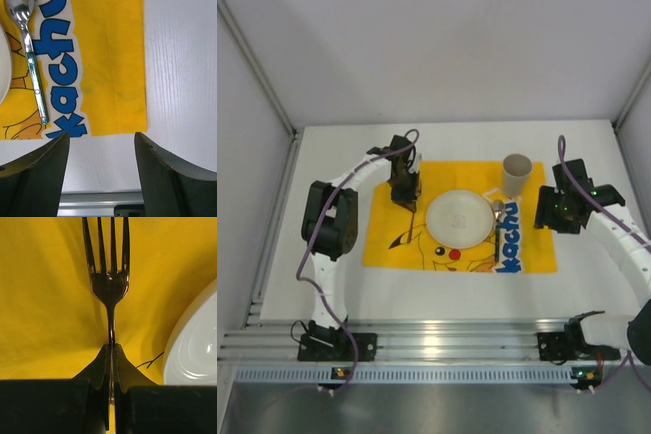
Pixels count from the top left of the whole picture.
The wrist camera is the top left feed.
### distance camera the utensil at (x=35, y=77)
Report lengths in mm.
261 mm

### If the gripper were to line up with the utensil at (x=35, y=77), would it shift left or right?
left

